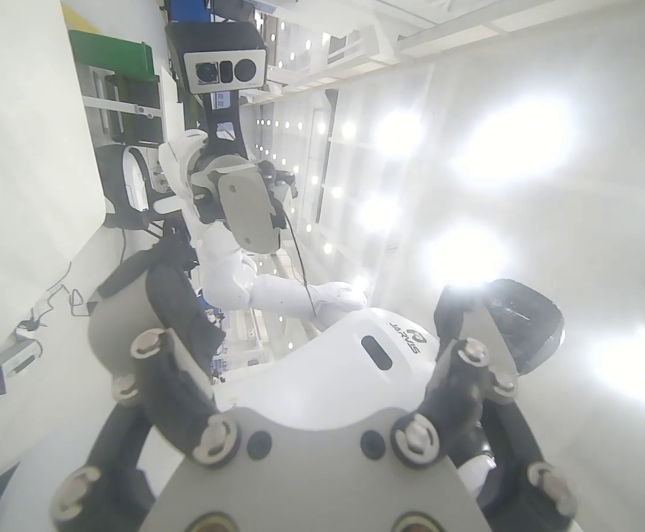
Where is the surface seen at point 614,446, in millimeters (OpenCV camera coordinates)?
(2055, 1271, 1895)

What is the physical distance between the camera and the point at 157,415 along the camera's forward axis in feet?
0.231

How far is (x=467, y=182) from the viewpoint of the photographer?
2.614 meters

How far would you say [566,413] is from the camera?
2139mm

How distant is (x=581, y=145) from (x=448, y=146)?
111.8 cm

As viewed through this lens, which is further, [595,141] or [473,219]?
[473,219]

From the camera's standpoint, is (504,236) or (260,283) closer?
(260,283)

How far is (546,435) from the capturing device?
226.7cm

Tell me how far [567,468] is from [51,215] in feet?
11.135

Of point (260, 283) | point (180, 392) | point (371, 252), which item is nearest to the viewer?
point (180, 392)

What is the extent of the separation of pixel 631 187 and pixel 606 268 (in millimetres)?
555

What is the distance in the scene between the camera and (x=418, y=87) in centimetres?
308.7

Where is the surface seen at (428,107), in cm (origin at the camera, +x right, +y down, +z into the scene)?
(121.9, -182.4, 295.8)

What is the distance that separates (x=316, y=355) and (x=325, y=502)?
0.343m

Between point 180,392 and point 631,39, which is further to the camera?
point 631,39

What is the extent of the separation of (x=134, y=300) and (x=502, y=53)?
3.313 meters

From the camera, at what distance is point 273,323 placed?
6.111 metres

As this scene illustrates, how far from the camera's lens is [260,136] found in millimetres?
7196

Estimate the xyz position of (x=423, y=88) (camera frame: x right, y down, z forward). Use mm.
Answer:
(1179, -2088, 3021)

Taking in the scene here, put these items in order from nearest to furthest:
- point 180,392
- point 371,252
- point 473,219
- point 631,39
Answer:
point 180,392, point 631,39, point 473,219, point 371,252

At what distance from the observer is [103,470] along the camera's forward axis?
2.67 inches

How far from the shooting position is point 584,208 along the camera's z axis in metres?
1.903

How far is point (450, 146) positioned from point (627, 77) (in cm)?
125.1
